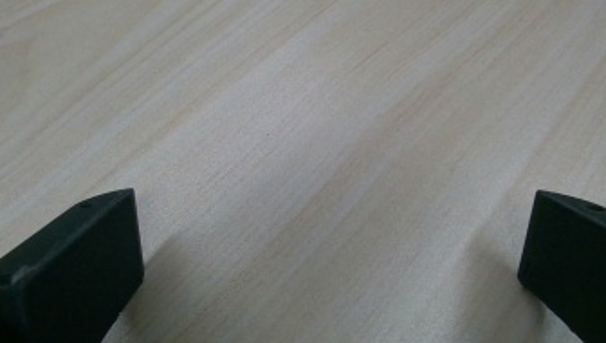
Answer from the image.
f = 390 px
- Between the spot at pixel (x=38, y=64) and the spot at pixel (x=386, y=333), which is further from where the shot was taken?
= spot at pixel (x=38, y=64)
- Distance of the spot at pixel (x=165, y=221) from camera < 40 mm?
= no
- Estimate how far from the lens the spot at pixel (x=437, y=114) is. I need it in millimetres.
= 120
